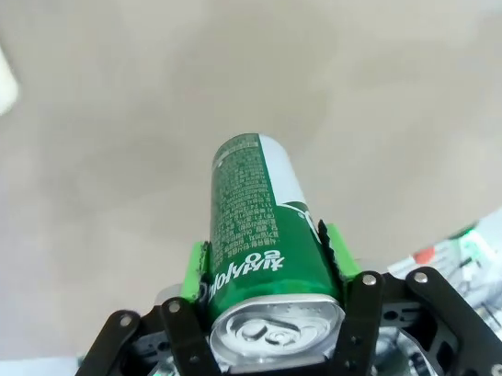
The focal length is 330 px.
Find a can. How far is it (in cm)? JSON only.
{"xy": [275, 310], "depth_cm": 10.4}
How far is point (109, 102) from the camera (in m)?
0.256
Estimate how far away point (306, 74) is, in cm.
26.7
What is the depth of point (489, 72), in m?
0.282
